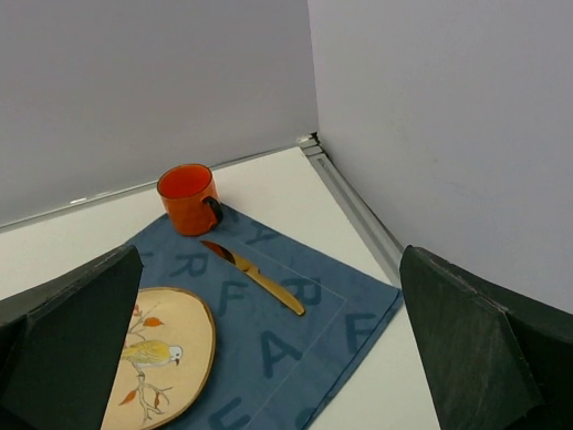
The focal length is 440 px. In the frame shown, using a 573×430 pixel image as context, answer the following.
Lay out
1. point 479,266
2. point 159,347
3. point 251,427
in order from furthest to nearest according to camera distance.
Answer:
point 159,347
point 479,266
point 251,427

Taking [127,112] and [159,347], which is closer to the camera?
[159,347]

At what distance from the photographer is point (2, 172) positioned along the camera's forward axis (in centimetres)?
73.8

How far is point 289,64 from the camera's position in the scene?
30.76 inches

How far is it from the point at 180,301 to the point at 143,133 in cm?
35.1

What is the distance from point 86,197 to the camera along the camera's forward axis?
2.697 feet

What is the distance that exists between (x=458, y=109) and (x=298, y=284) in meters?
0.298

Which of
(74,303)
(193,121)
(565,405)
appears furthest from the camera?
(193,121)

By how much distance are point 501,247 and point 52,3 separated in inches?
26.43

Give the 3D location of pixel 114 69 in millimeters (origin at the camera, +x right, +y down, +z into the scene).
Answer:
(-281, -238, 688)

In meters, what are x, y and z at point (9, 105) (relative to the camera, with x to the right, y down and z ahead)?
(-0.447, -0.175, 0.670)

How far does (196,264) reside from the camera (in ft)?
2.128

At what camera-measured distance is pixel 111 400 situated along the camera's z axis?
49.6cm

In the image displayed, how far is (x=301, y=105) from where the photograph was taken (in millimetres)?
844

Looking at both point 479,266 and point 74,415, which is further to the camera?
point 479,266

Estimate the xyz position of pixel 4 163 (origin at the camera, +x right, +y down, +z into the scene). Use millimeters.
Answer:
(-491, -89, 729)

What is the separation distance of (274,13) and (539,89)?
0.494m

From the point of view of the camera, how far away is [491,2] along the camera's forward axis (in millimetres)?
354

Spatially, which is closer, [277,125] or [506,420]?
[506,420]

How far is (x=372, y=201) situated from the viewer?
2.414 ft

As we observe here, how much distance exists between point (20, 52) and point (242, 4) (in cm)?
35.2

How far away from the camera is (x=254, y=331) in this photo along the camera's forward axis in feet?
1.804

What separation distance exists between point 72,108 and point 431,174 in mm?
577
